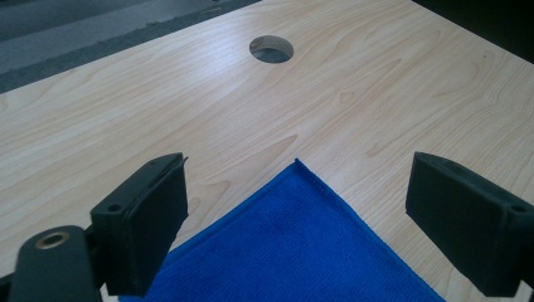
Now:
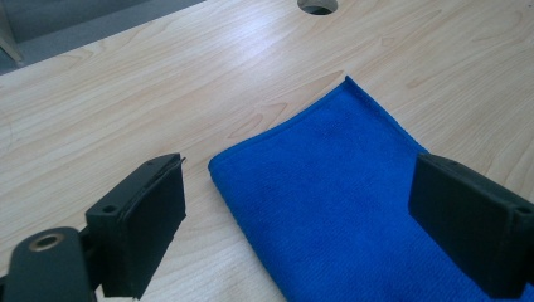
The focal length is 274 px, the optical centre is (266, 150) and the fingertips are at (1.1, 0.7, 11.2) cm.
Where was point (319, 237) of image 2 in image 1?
out of view
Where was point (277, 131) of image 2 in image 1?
[213, 232]
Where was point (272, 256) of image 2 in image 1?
out of view
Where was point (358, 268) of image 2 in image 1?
out of view
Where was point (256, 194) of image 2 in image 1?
out of view
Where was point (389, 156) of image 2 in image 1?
[347, 255]
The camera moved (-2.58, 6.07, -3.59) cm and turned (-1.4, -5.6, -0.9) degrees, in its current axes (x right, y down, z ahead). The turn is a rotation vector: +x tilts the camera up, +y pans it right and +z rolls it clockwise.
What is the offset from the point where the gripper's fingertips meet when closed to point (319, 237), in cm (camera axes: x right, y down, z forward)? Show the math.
Match in image 1: out of view, so can't triangulate
Depth by eye ~ 17.6 cm
Right of the camera = (x - centre x) * depth / focal length = (319 - 266) * 17.6 / 274 = 3.4 cm
Down from the camera = (y - centre y) * depth / focal length = (237 - 150) * 17.6 / 274 = 5.6 cm
From the fingertips = (right, down, depth) - fingertips = (3.4, 5.6, 17.6) - (1.1, 0.7, 11.2) = (2.3, 4.9, 6.4) cm
Between the fingers? no
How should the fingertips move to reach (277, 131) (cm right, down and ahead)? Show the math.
Match in image 1: (213, 232)
Lens distortion: small
With the camera's turn undone = (213, 232) rotated by (1.4, 5.6, 0.9) degrees = (239, 223)
Shift in y = 223 - 131 = 92 px
Pixels from centre = 223 - 150 = 73 px
Depth = (focal length * move down - pixels from centre * move ahead) / shift = (274 * 6.07 - 73 * (-3.59)) / 92 = (1663.18 - (-262.07)) / 92 = 1925.25 / 92 = 20.9 cm
Right of the camera = (x - centre x) * depth / focal length = (277 - 266) * 20.9 / 274 = 0.8 cm
Down from the camera = (y - centre y) * depth / focal length = (131 - 150) * 20.9 / 274 = -1.4 cm
From the fingertips = (right, down, depth) - fingertips = (0.8, -1.4, 20.9) - (1.1, 0.7, 11.2) = (-0.3, -2.1, 9.7) cm
Between the fingers? no
